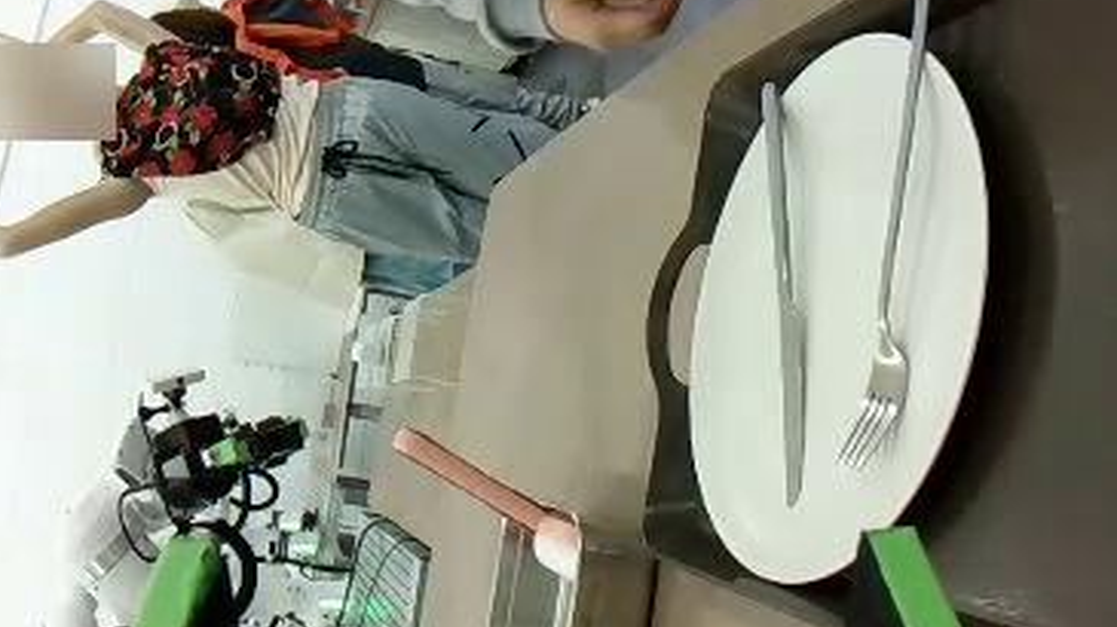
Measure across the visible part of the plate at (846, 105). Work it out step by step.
Real size ~ 25.4 cm
Edges: (789, 584), (889, 36)
Size in pixels = sqrt((889 - 789)**2 + (584 - 36)**2) = 557 px
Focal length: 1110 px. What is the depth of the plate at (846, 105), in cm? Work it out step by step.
Distance from the camera = focal length * real size / size in pixels = 1110 * 25.4 / 557 = 50.6 cm
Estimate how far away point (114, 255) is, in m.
4.01
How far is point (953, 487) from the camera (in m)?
0.41
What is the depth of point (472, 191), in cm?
208.6
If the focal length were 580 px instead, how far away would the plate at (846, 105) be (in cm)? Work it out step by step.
Distance from the camera = focal length * real size / size in pixels = 580 * 25.4 / 557 = 26.4 cm
